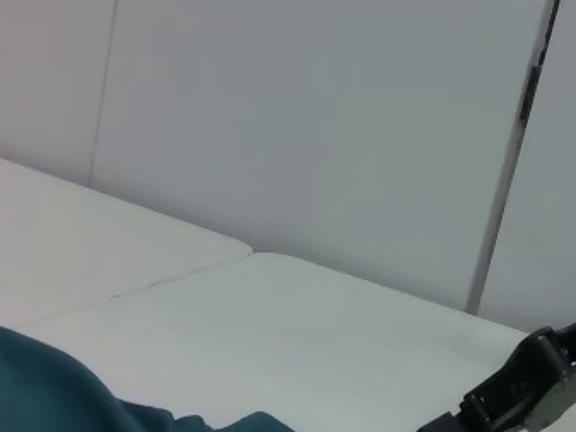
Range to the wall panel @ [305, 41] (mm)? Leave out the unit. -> 884
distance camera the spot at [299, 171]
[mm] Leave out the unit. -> 904
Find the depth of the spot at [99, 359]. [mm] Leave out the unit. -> 605
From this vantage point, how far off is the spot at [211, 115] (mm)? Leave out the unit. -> 934
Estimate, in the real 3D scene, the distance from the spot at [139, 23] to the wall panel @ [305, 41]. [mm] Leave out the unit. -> 164
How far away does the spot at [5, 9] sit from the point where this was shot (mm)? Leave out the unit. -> 1008
